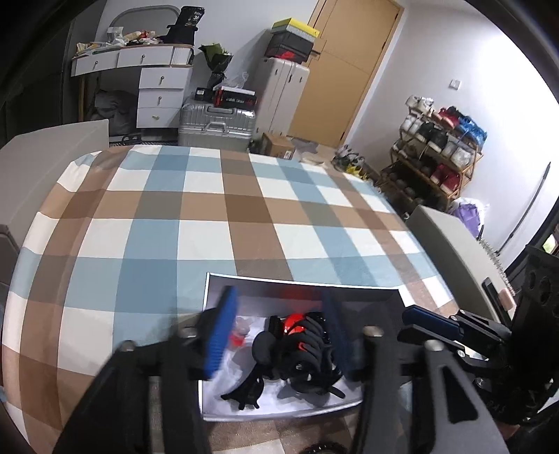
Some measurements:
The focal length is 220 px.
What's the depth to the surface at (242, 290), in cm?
15.7 centimeters.

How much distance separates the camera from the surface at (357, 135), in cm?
214.8 centimeters.

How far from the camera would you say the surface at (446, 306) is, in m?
0.294 meters.

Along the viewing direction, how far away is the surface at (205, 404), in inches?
4.8 inches.

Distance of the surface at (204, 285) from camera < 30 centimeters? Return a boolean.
True

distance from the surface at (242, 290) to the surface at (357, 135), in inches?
98.7 inches.

